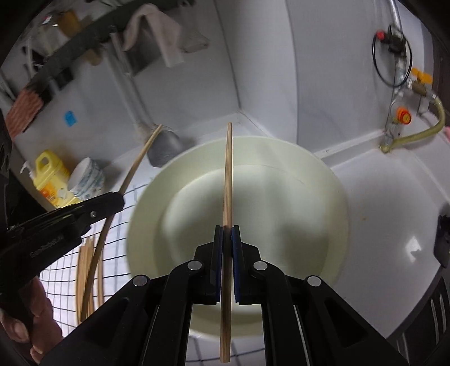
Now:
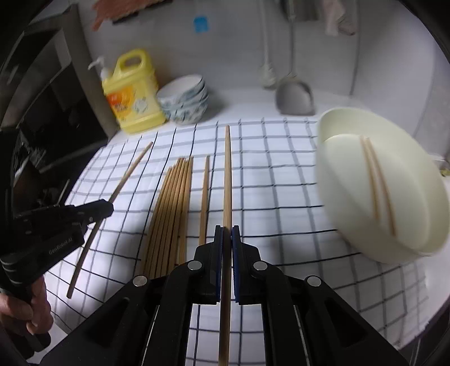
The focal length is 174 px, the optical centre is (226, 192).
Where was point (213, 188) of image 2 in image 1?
[102, 260]
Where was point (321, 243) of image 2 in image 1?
hidden
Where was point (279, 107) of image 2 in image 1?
[152, 163]
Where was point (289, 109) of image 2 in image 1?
[161, 162]
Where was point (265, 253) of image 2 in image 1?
hidden
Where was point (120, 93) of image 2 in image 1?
[46, 188]
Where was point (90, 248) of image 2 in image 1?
[57, 307]
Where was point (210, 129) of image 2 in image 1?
hidden
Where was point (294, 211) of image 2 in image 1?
hidden
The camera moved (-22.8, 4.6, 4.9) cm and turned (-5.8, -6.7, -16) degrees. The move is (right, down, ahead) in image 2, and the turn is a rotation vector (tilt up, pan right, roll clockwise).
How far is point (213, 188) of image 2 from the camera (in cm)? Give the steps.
Match in image 1: (102, 260)
Lens distortion: too large to triangulate
Depth by eye ≈ 26.1 cm
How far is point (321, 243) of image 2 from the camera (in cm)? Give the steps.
Match in image 1: hidden, so can't triangulate
Depth by eye ≈ 18.6 cm
